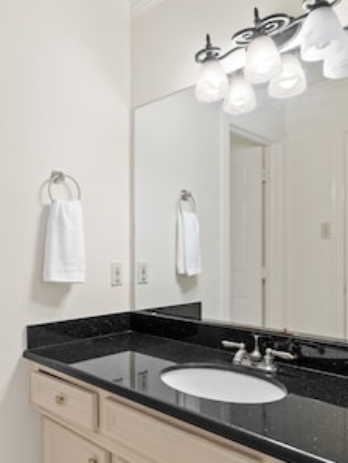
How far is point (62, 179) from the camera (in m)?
1.81
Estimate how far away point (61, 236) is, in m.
1.74
